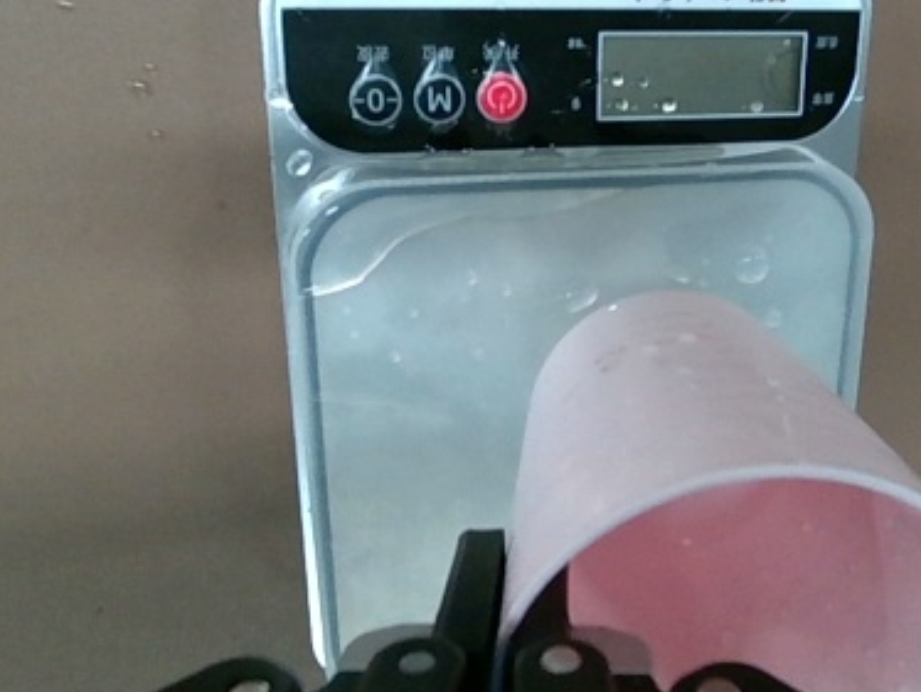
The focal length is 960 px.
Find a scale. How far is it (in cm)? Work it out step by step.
Location: (533, 126)
Opposite edges: (283, 302), (868, 260)
Size in pixels = √((868 - 283)² + (302 - 260)²) = 587 px
True size ≈ 14.8 cm
Depth = focal length × true size / size in pixels = 960 × 14.8 / 587 = 24.2 cm
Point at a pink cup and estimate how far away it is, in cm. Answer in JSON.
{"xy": [730, 520], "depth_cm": 21.0}
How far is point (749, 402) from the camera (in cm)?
15.6
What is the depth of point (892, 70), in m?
0.272
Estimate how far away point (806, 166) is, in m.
0.240
